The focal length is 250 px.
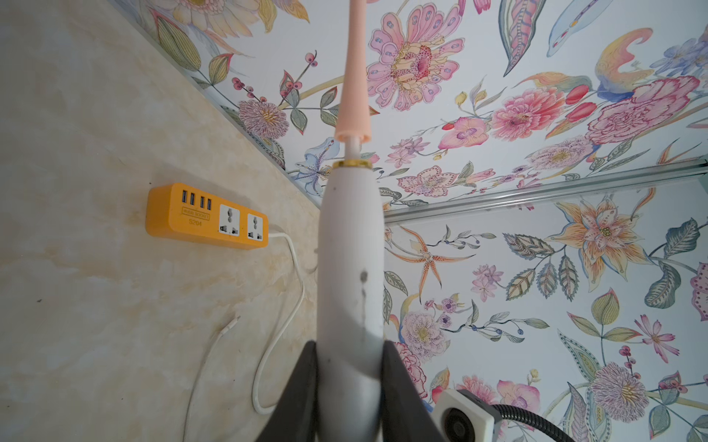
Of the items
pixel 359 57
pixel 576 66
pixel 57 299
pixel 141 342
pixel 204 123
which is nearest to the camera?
pixel 359 57

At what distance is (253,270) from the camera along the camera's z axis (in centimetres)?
39.1

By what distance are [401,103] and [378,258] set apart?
0.396 m

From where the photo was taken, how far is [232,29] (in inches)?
11.69

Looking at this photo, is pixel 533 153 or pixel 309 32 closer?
pixel 309 32

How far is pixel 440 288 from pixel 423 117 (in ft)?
1.541

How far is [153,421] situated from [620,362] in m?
0.859

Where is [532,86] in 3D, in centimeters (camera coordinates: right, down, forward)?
(29.2, -19.5, 39.9)

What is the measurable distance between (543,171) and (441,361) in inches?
20.96

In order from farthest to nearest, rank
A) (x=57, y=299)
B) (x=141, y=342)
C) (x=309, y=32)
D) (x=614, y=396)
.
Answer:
(x=614, y=396)
(x=309, y=32)
(x=141, y=342)
(x=57, y=299)

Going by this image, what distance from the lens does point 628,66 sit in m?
0.376

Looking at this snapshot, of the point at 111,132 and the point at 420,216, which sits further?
the point at 420,216

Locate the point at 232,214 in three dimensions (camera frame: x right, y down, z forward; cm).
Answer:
(-15.3, -0.1, 32.1)

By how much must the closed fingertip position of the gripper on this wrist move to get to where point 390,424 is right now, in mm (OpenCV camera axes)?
(12, 7, -22)

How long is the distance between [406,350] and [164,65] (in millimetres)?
749

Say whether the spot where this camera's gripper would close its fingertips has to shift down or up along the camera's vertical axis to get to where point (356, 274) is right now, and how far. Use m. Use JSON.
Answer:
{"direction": "up", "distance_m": 0.034}

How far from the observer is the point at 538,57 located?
355 mm

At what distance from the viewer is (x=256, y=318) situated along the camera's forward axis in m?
0.382

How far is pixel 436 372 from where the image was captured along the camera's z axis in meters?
0.649

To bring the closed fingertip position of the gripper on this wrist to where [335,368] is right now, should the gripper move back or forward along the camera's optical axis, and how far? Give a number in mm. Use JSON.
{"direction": "back", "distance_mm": 22}

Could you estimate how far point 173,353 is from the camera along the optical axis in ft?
0.836

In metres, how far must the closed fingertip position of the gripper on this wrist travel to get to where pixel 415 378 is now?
0.686

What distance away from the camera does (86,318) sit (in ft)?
0.639

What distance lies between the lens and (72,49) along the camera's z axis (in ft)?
0.688

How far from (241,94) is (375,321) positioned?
1.337 ft

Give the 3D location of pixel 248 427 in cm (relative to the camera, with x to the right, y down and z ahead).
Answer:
(-13.7, 26.9, 33.5)
